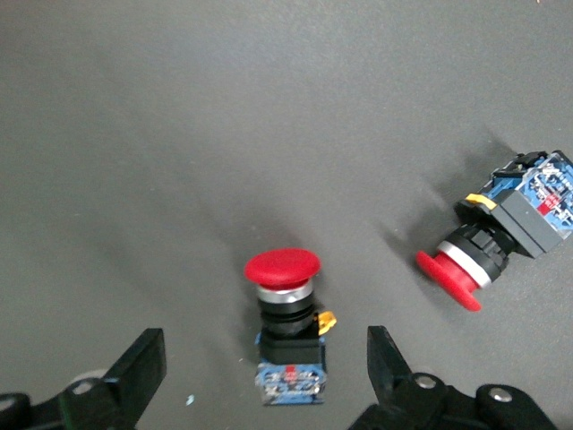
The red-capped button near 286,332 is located 1.3 centimeters from the end effector's fingertips.
